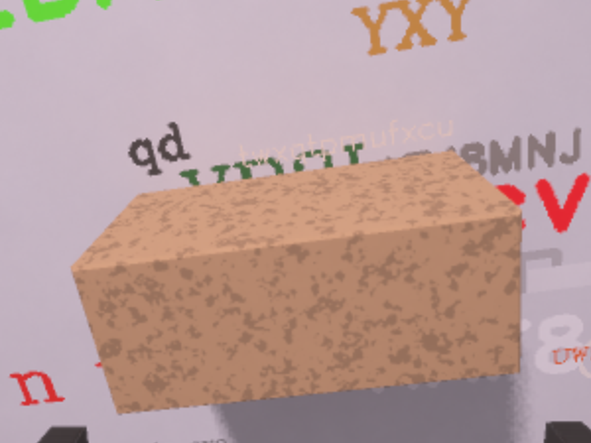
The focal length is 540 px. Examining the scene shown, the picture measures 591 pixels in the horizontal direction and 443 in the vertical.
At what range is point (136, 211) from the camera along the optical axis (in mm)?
159

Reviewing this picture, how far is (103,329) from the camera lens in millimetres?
129

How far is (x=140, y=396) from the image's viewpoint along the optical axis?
0.446ft

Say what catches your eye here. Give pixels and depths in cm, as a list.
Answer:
- box (306,284): 12.5 cm

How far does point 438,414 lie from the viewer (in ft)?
0.69

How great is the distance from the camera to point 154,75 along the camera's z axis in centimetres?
16.5
